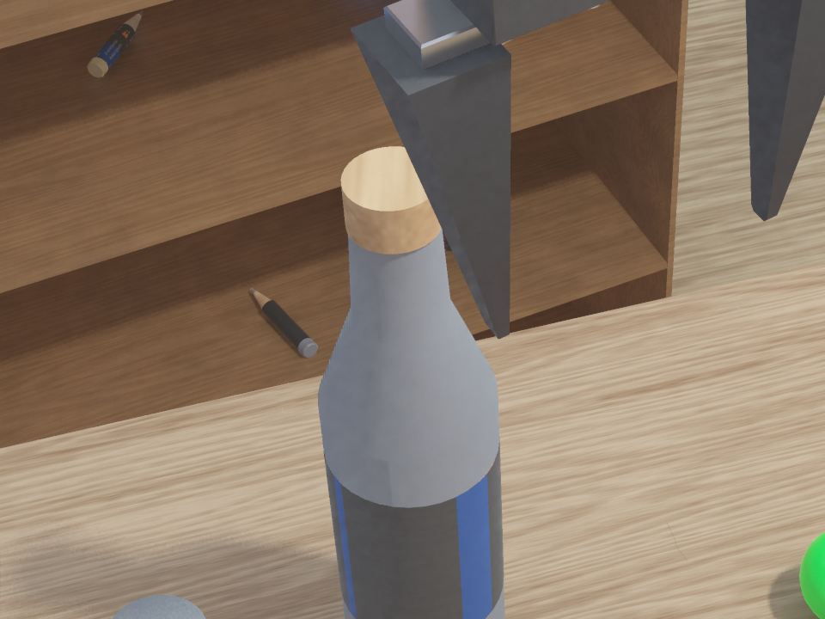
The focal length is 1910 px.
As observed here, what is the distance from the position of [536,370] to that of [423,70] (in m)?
0.476

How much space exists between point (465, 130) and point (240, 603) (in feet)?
1.347

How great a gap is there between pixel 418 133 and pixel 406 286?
211mm

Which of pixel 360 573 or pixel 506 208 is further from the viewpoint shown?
pixel 360 573

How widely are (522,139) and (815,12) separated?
4.561 ft

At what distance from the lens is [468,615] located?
678 millimetres

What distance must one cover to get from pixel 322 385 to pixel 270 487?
169mm

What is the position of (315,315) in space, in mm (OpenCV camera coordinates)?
(-83, 5, 1633)

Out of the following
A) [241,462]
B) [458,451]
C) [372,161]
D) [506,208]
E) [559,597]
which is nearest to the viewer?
[506,208]

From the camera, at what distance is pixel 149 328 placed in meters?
1.632

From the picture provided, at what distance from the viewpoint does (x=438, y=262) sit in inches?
23.03

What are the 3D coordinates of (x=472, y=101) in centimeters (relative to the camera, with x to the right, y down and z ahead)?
(1.2, -4.0, 37.0)

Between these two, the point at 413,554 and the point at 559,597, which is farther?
the point at 559,597

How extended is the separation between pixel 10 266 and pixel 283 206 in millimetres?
392

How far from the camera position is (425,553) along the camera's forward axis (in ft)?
2.120

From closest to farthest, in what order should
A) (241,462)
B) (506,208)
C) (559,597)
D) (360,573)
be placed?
(506,208) < (360,573) < (559,597) < (241,462)

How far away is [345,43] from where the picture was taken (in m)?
1.571

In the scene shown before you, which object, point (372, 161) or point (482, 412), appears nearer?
point (372, 161)

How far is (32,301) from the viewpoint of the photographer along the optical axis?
65.54 inches

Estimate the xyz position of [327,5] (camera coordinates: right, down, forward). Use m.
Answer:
(-0.071, -0.256, 1.611)

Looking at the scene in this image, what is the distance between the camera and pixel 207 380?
1584 millimetres

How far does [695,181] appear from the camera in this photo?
2054 mm

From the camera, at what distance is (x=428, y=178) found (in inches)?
15.46
